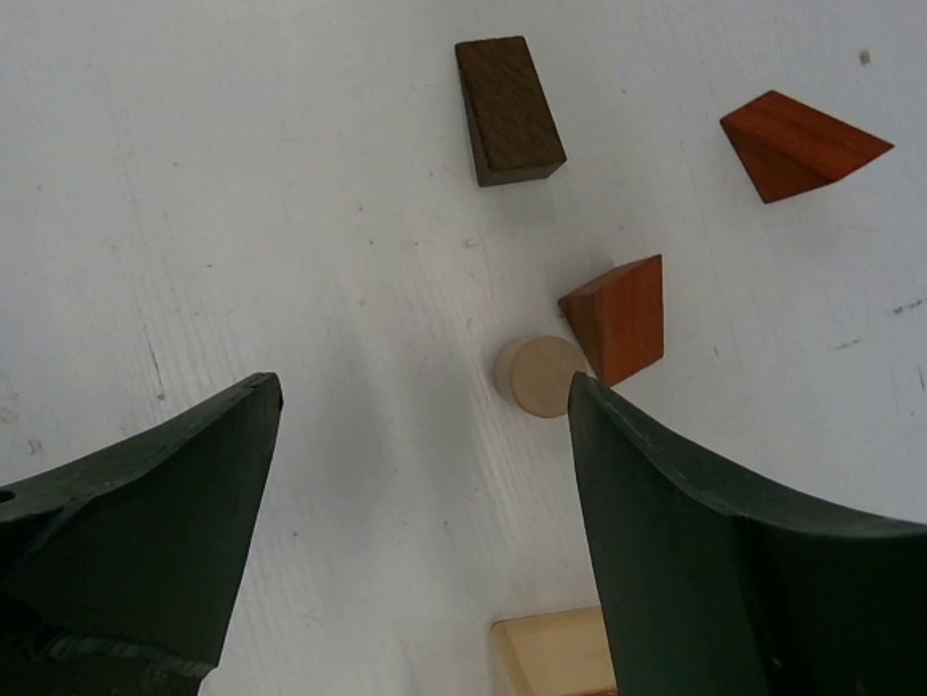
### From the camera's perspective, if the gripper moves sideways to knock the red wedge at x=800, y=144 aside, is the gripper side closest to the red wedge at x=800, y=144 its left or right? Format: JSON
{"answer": "right"}

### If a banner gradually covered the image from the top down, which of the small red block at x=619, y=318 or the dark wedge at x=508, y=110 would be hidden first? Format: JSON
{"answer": "the dark wedge"}

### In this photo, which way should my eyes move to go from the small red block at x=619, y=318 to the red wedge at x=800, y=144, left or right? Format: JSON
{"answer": "right"}

